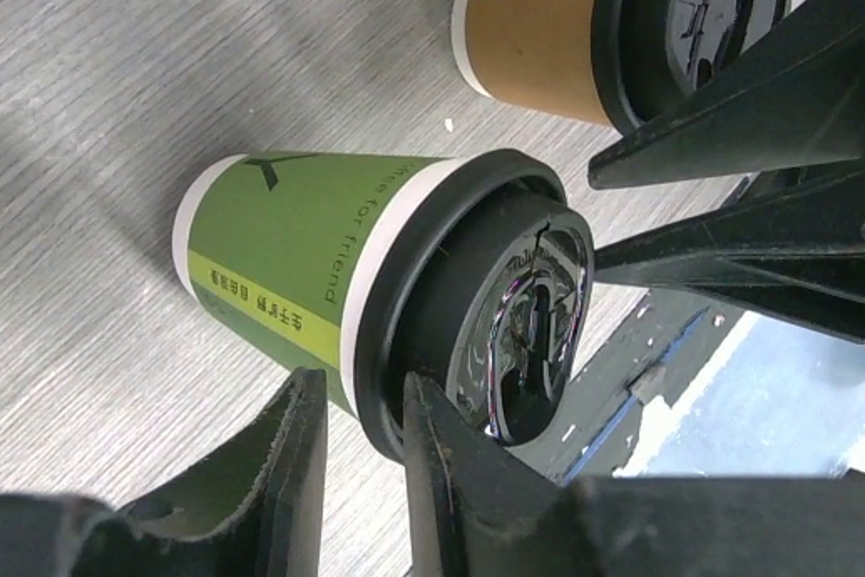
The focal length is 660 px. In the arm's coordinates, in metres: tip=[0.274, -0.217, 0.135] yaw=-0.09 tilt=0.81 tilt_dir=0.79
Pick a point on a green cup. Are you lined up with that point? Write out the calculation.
Green cup: pixel (318, 255)
Where the gripper would land if lowered vertically: (340, 367)
Offset right in the picture ≈ 0.005 m, ignoring height (the point only appears left of the landing spot because of the viewpoint)
Offset up in the picture ≈ 0.024 m
Picture right, in the arm's axes = (cos(yaw), sin(yaw)) = (cos(-0.09), sin(-0.09)) = (0.996, -0.090)
Picture up, in the arm's axes = (-sin(yaw), cos(yaw)) = (0.090, 0.996)
Move = offset right · picture right + offset up · picture up = 0.005 · (0.996, -0.090) + 0.024 · (0.090, 0.996) = (0.007, 0.023) m
Goal = tip + move = (0.274, -0.217) + (0.007, 0.023) = (0.281, -0.194) m
Distance to move = √(0.007² + 0.023²) = 0.024 m
Lined up (within 0.02 m)? 0.024 ≥ 0.02, so no
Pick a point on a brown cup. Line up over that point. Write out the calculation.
Brown cup: pixel (601, 20)
Where the gripper would land if lowered vertically: (340, 367)
Offset right in the picture ≈ 0.110 m
Offset up in the picture ≈ 0.086 m
Picture right, in the arm's axes = (cos(yaw), sin(yaw)) = (cos(-0.09), sin(-0.09)) = (0.996, -0.090)
Picture up, in the arm's axes = (-sin(yaw), cos(yaw)) = (0.090, 0.996)
Move = offset right · picture right + offset up · picture up = 0.110 · (0.996, -0.090) + 0.086 · (0.090, 0.996) = (0.117, 0.076) m
Goal = tip + move = (0.274, -0.217) + (0.117, 0.076) = (0.391, -0.141) m
Distance to move = √(0.117² + 0.076²) = 0.140 m
Already lined up (within 0.02 m)? 0.140 ≥ 0.02, so no
